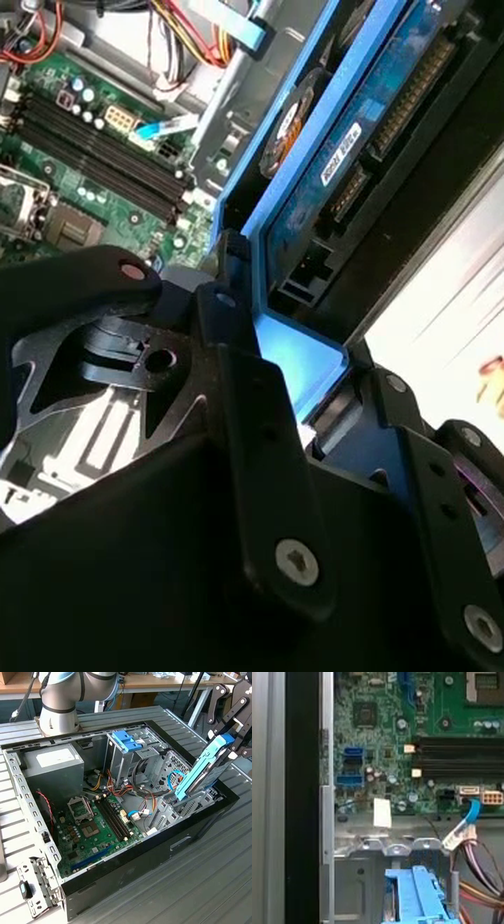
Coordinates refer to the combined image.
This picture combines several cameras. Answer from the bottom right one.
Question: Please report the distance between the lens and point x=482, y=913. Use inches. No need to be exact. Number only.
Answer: 18

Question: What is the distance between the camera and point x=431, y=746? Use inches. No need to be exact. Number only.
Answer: 17

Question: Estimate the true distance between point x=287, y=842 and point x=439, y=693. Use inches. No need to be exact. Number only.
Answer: 9

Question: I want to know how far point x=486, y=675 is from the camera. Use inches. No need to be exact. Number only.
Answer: 18

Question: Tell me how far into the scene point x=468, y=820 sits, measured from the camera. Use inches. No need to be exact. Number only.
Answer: 16

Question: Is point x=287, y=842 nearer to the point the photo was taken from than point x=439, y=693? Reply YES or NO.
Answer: YES.

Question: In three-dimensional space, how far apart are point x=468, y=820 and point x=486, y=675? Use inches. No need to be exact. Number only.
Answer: 6

